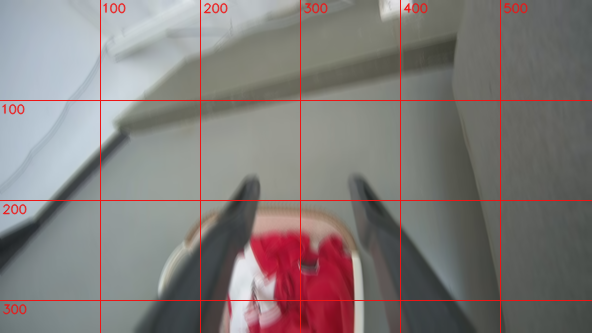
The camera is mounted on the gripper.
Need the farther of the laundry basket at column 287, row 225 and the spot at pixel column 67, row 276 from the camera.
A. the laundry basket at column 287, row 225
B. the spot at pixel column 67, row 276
B. the spot at pixel column 67, row 276
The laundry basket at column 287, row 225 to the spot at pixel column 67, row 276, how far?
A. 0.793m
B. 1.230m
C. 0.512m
A. 0.793m
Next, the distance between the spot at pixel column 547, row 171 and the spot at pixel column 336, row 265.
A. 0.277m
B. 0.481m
A. 0.277m
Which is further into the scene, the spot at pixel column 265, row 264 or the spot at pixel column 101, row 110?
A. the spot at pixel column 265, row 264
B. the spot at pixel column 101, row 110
B. the spot at pixel column 101, row 110
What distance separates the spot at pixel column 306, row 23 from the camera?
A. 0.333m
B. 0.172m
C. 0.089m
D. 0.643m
D. 0.643m
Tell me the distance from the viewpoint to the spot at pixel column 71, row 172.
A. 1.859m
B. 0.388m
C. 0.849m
C. 0.849m
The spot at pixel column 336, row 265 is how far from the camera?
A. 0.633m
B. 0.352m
B. 0.352m
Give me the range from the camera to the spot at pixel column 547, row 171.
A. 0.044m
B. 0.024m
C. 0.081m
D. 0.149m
D. 0.149m
